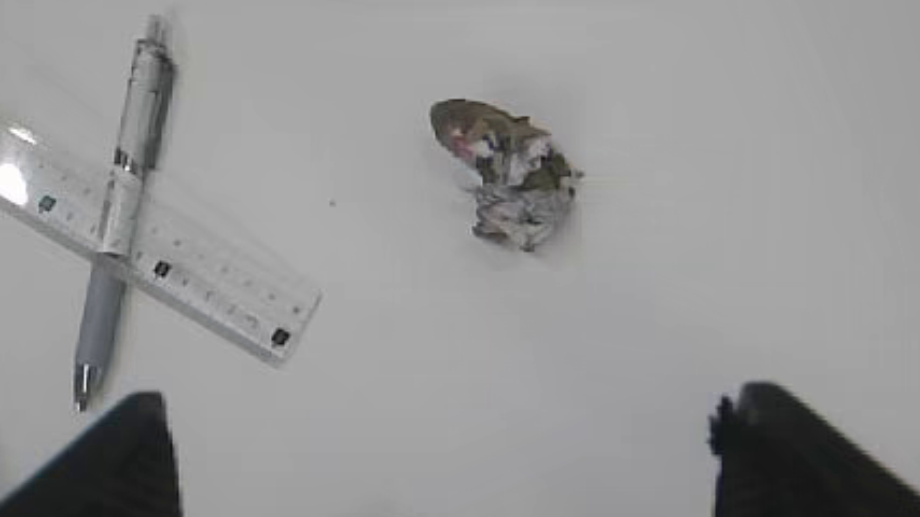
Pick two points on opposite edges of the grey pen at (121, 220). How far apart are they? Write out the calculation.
Real size ≈ 14.9 cm
Endpoints: (84, 408), (162, 22)
Size in the image = √((162 - 84)² + (408 - 22)²) = 394 px
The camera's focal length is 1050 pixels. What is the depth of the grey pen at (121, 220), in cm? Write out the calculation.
Distance from the camera = focal length × real size / size in the image = 1050 × 14.9 / 394 = 39.7 cm
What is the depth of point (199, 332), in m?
0.379
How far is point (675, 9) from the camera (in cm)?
37.4
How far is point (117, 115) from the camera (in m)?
0.409
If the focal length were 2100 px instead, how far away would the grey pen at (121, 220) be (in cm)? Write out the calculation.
Distance from the camera = focal length × real size / size in the image = 2100 × 14.9 / 394 = 79.4 cm
